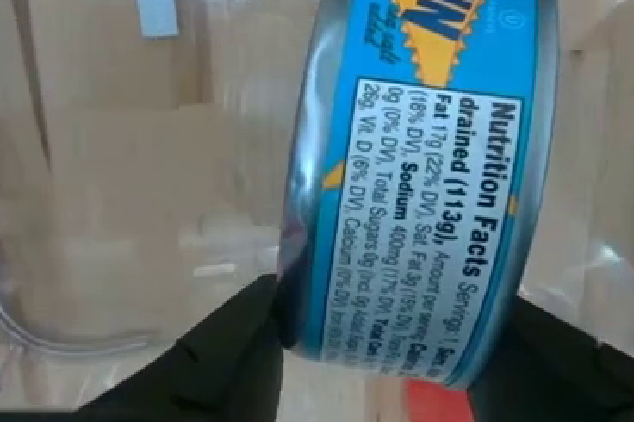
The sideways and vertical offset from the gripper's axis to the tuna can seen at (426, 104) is 4 mm to the right and 41 mm up.
